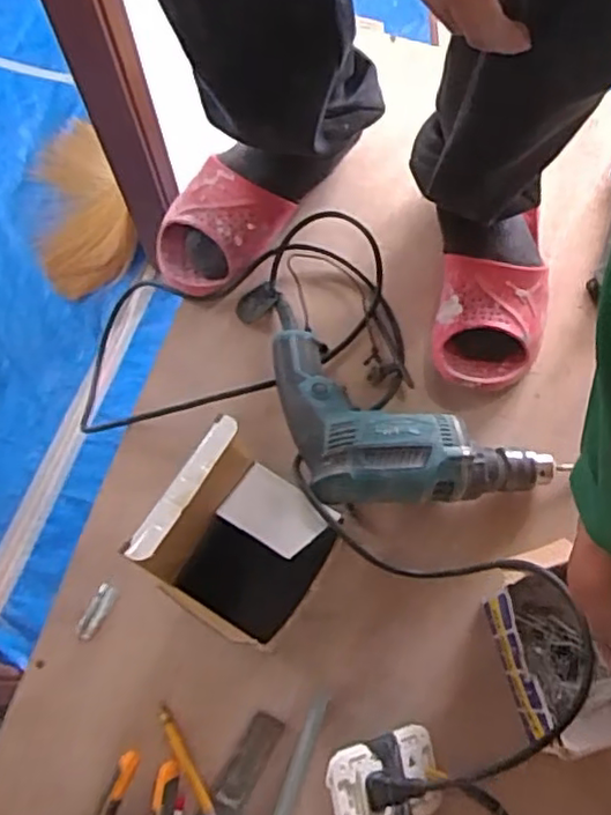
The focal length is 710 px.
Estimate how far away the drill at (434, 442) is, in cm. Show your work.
Endpoints: (276, 302), (559, 469)
Actual size: about 30.4 cm
Apparent size = sqrt((559 - 276)^2 + (469 - 302)^2) = 329 px
Distance from the camera = focal length * actual size / apparent size = 710 * 30.4 / 329 = 65.6 cm
